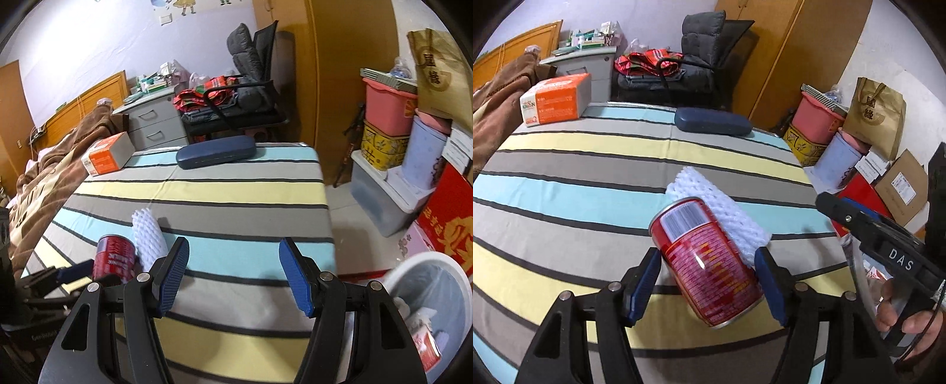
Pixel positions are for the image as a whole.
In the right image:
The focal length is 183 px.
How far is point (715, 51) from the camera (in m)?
0.545
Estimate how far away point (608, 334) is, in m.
0.043
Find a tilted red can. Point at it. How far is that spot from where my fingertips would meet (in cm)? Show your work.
Where the fingertips would meet: pixel (705, 251), depth ≈ 13.1 cm
Tilted red can: pixel (706, 262), depth ≈ 9.8 cm
Forward = object depth - fingertip depth = 9.8 - 13.1 = -3.3 cm
Right of the fingertips ≈ 0.0 cm
Down from the fingertips ≈ -0.2 cm
Total distance = √(forward² + right² + down²) = √((-3.3)² + 0.0² + (-0.2)²) = 3.3 cm
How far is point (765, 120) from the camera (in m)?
0.803
